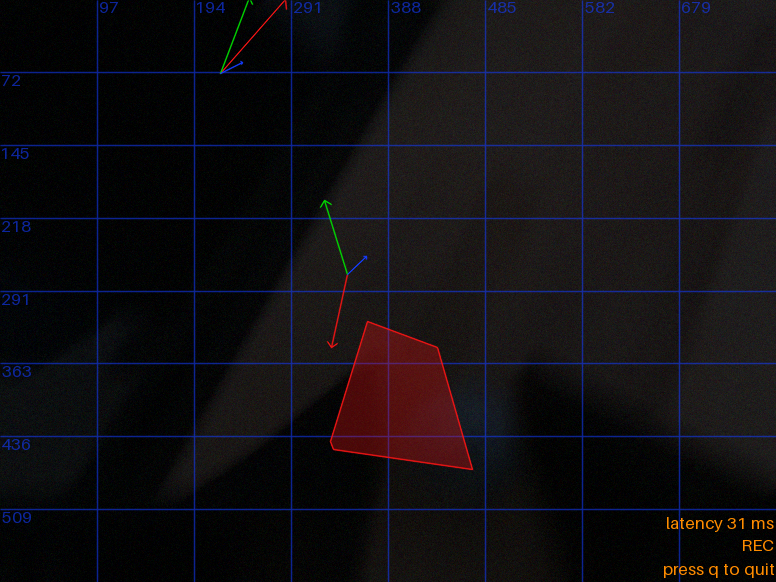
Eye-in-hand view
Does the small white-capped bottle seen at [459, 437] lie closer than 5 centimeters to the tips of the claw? yes
